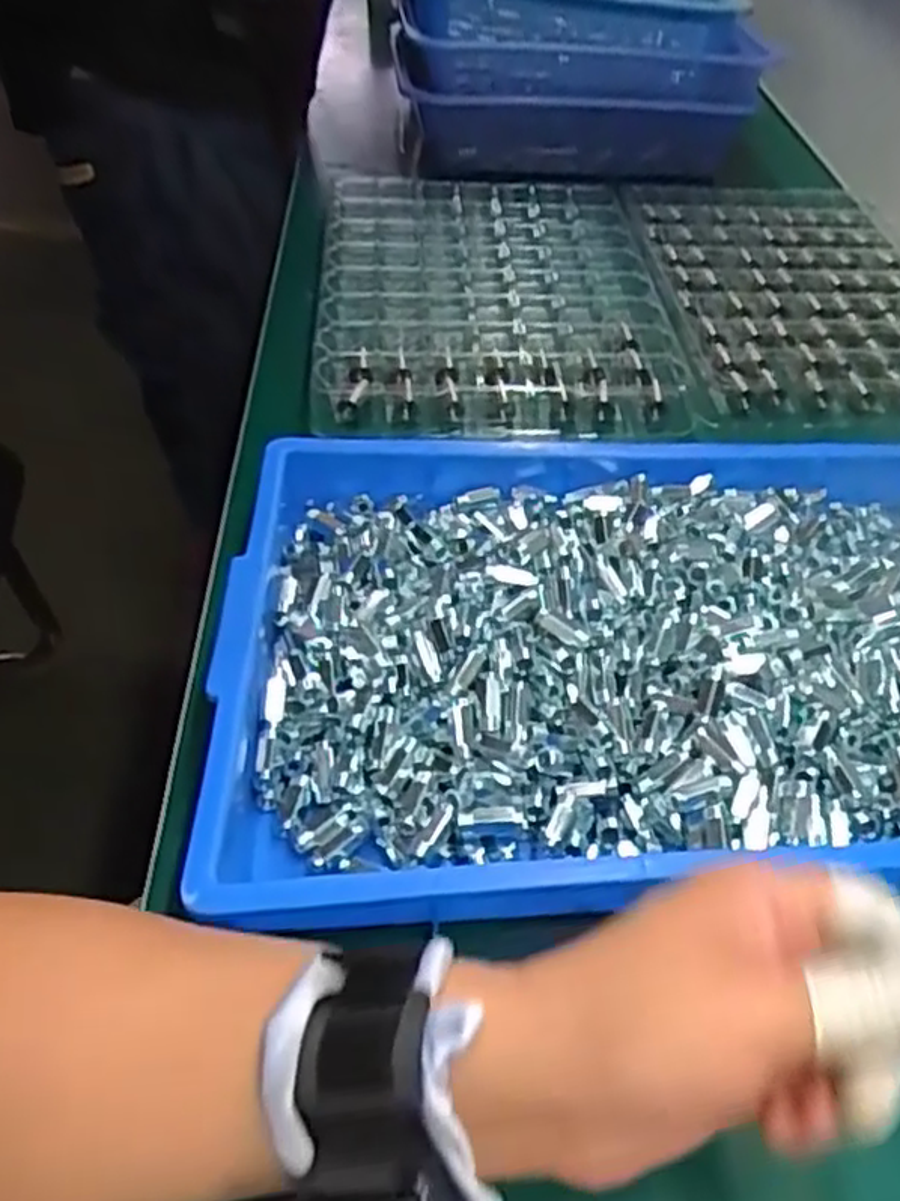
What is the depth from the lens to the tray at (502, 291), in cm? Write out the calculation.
Edge pixels: (310, 377), (695, 377)
Actual size parallel to the image plane: about 30.2 cm
Size in pixels = 695 - 310 = 385 px
Focal length: about 950 px
Depth = focal length * actual size / size in pixels = 950 * 30.2 / 385 = 74.5 cm
